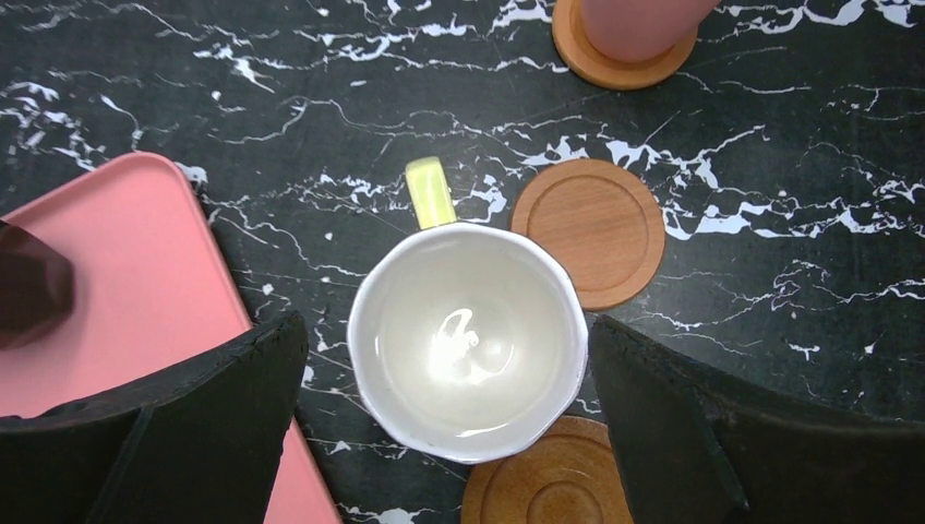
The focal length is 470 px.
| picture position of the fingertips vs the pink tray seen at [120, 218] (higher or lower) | lower |
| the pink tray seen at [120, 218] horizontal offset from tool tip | left 20.8 centimetres |
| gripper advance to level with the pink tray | 12.9 centimetres |
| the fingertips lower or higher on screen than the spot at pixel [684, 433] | higher |
